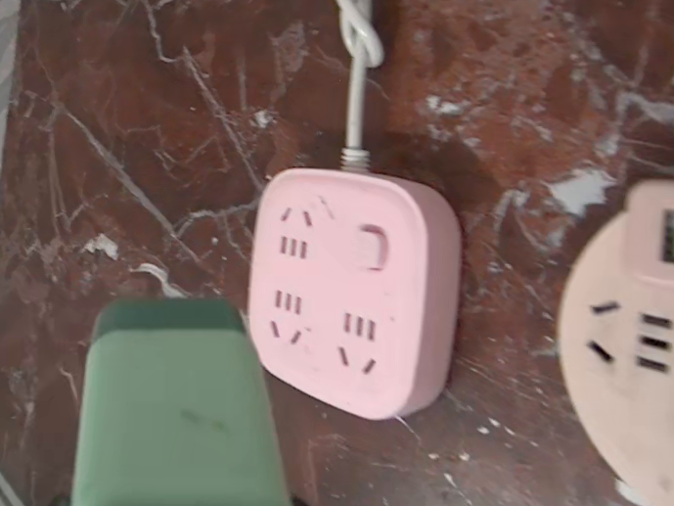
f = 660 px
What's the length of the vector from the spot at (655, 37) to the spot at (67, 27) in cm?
45.1 centimetres
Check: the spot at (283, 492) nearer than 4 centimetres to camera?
no
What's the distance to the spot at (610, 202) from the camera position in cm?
27.5 centimetres
